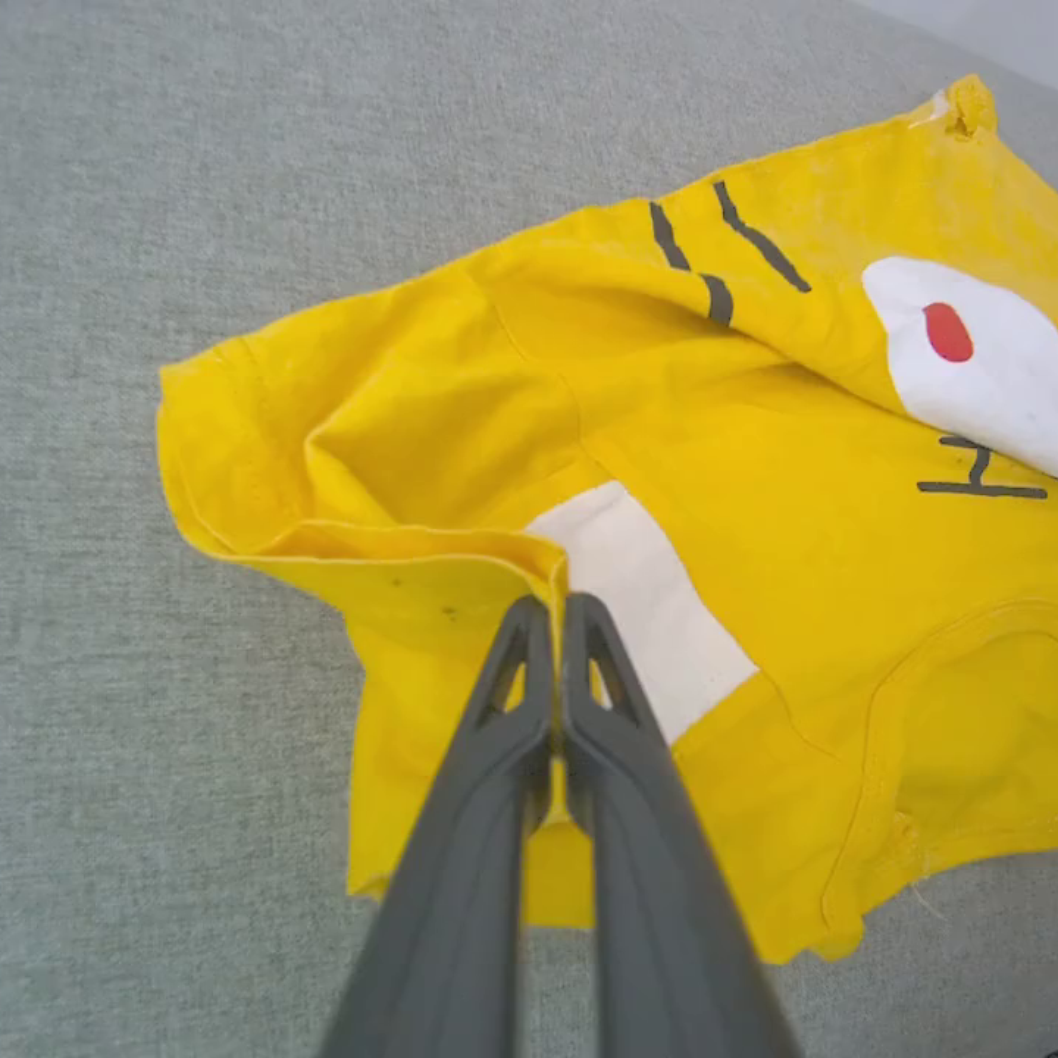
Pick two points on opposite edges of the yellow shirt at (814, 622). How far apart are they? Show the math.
Actual size ≈ 20.6 cm
Opposite edges: (663, 196), (908, 885)
Apparent size = √((908 − 663)² + (885 − 196)²) = 731 px
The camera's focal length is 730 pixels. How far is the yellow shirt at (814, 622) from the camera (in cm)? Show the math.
Distance from the camera = focal length × actual size / apparent size = 730 × 20.6 / 731 = 20.6 cm
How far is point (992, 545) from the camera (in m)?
0.230
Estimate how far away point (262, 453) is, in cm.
14.1
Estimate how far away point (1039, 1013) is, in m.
0.212
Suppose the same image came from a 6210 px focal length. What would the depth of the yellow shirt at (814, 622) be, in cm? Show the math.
Distance from the camera = focal length × actual size / apparent size = 6210 × 20.6 / 731 = 175.0 cm
